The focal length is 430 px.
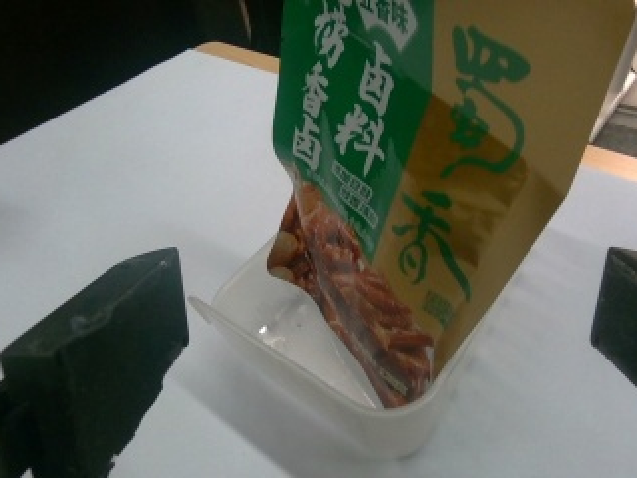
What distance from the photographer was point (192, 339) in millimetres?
305

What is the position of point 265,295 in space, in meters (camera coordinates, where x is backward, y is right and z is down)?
(-0.305, -0.036, 0.039)

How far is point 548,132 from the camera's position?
0.10m

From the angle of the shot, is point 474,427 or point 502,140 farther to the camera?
point 474,427

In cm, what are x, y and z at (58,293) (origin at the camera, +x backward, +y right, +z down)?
(-35.7, -20.4, 4.3)

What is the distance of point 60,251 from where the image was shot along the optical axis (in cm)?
39.0

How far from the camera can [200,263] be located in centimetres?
35.5

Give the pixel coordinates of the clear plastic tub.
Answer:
[329,383]

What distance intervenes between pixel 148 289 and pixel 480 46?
0.10m

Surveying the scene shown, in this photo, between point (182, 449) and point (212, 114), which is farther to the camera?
point (212, 114)

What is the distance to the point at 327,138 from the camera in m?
0.20

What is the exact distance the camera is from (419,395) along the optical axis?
204 mm

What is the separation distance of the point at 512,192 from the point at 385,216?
0.06 meters

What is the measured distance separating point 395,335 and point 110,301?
0.15m

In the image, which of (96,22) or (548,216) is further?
(96,22)

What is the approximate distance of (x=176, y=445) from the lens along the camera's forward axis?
25.8 cm

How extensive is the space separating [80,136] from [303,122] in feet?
1.35

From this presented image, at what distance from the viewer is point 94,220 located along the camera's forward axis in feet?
1.35
